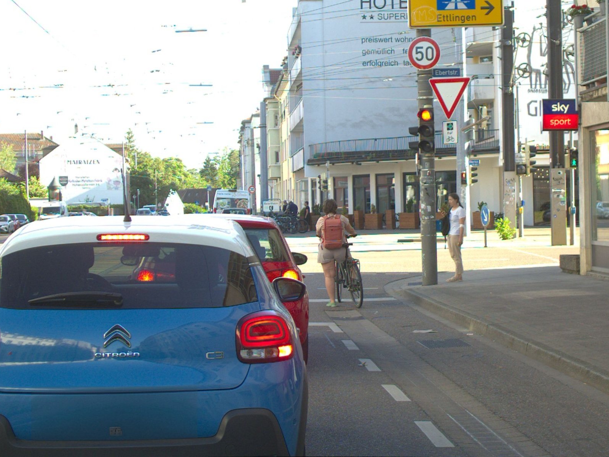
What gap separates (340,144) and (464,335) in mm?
58869

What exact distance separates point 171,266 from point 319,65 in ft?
226

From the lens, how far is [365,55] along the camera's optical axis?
242 feet

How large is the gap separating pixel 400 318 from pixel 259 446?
12699 millimetres

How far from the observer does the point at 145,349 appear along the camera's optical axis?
220 inches

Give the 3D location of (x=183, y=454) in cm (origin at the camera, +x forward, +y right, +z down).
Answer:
(556, -51, 96)

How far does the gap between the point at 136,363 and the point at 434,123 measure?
69.5 meters

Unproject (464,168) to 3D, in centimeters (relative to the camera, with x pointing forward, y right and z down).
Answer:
(6817, 837, -313)

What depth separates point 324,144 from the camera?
74013 mm

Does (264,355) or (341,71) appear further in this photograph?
(341,71)

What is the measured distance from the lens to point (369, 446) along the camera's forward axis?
844 centimetres

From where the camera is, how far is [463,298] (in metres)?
19.5

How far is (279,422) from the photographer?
18.7 ft

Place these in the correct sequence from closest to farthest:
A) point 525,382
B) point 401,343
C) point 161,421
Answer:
point 161,421 → point 525,382 → point 401,343

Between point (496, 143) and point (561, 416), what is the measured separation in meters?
60.1

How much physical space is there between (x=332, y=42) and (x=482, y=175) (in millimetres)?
18810

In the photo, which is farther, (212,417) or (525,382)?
(525,382)

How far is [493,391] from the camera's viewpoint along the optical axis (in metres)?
10.9

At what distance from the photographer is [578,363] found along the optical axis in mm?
11495

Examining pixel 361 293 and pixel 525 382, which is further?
pixel 361 293

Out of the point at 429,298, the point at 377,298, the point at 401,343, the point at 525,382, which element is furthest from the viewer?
the point at 377,298

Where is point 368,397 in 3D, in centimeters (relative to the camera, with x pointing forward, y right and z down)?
(1068, 52, 137)

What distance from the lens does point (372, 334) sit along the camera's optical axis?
644 inches
